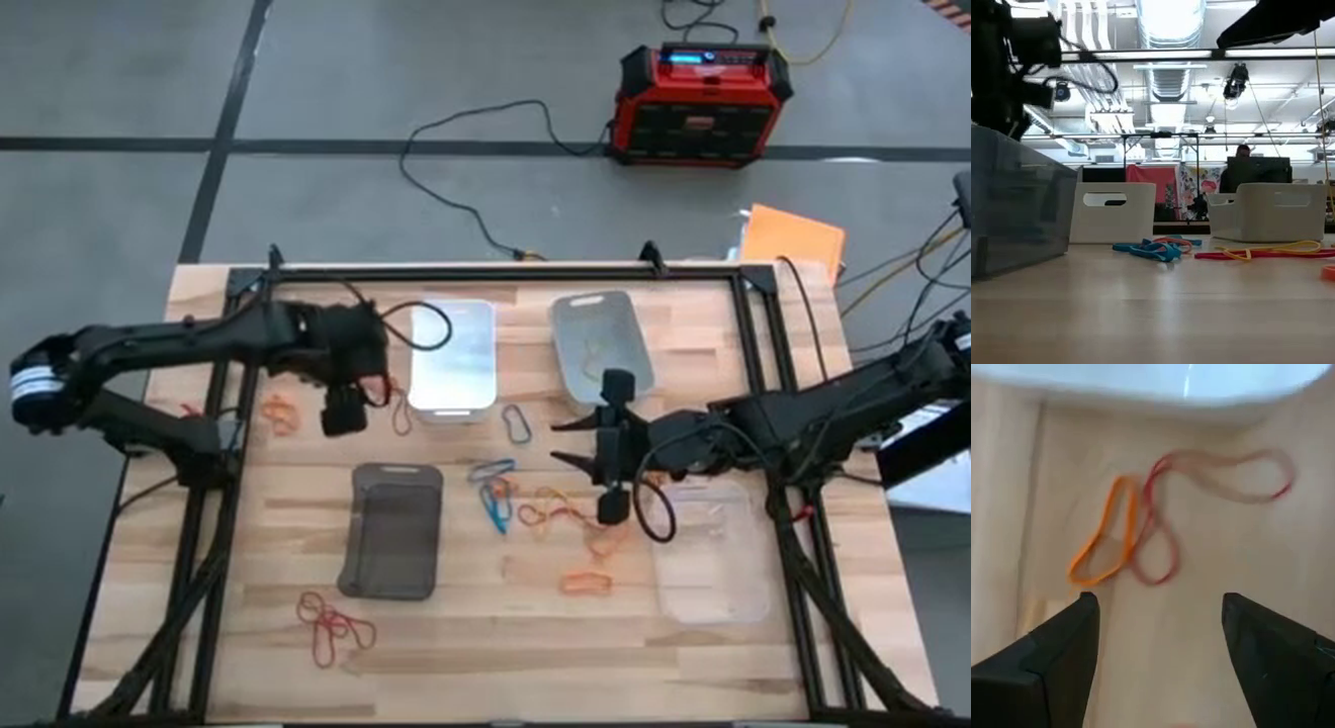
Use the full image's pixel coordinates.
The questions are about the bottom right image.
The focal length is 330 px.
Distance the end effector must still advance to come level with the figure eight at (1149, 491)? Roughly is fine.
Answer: Approx. 11 cm.
